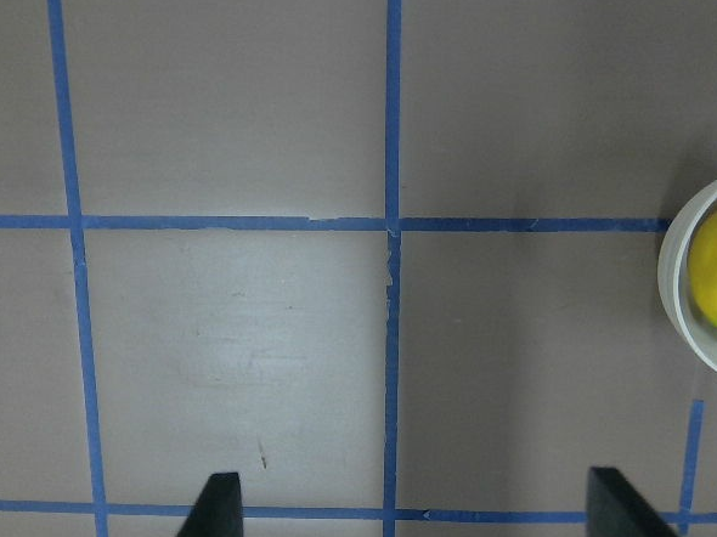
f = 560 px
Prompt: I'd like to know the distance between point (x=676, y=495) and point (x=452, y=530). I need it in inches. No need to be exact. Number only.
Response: 7

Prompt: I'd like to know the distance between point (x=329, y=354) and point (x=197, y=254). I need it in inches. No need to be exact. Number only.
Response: 5

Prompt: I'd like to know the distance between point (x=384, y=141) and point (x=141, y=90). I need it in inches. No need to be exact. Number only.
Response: 7

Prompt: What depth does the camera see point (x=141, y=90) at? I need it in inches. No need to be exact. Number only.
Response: 16

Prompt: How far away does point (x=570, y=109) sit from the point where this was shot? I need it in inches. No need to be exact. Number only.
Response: 16

